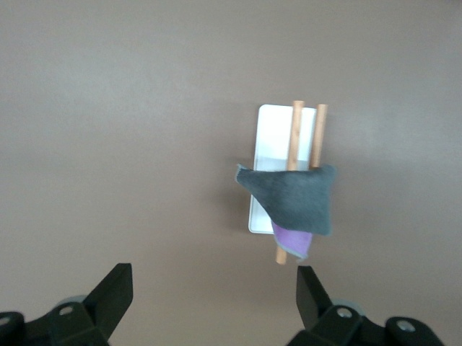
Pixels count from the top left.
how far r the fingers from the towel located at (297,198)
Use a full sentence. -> The separation between the fingertips and the towel located at (297,198) measures 252 millimeters.
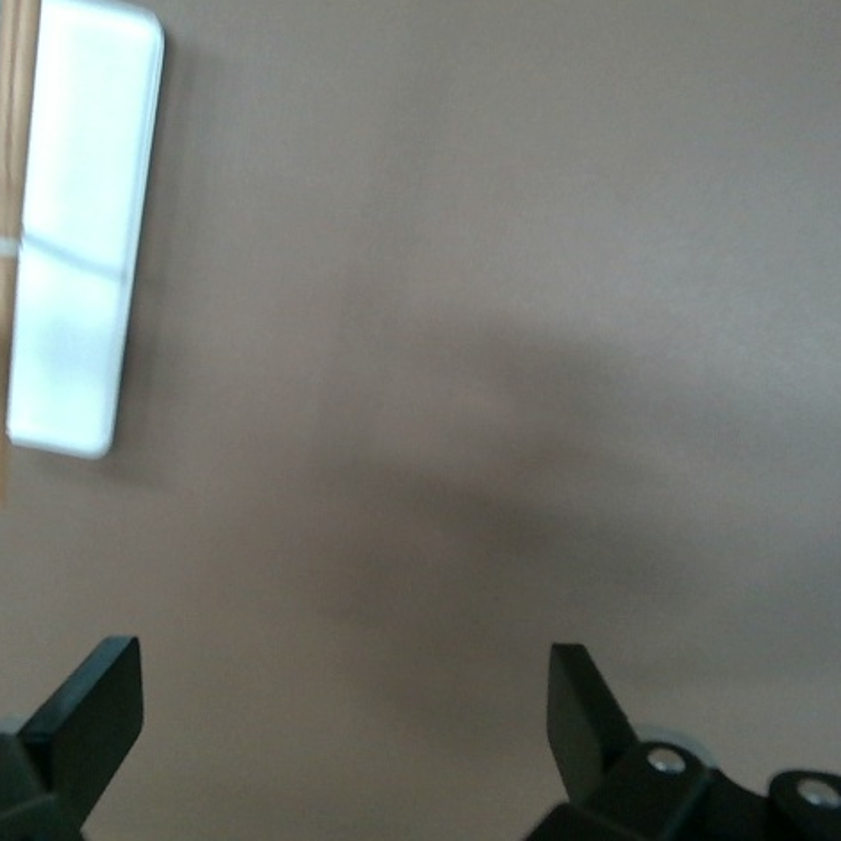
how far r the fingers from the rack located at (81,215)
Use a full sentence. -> The separation between the fingertips and the rack located at (81,215) measures 314 millimeters.
